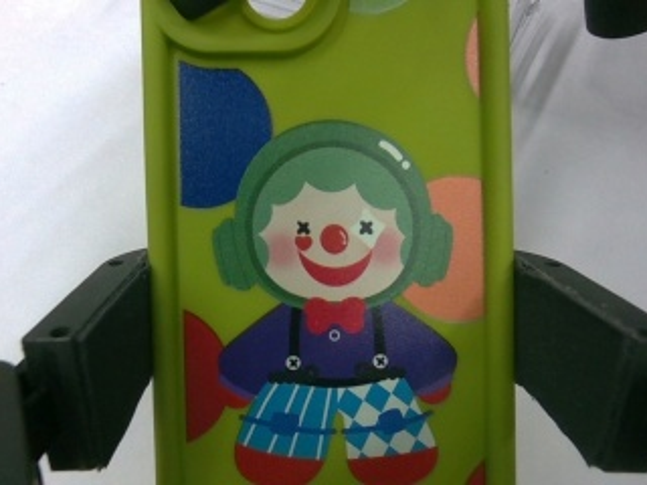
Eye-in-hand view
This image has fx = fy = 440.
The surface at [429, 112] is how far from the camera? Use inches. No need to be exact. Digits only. 3
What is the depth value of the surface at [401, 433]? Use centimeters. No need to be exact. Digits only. 9
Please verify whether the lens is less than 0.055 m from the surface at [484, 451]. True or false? False
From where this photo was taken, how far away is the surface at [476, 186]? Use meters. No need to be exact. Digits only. 0.09
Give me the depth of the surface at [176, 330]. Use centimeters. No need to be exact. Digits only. 9
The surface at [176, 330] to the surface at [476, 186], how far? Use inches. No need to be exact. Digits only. 3
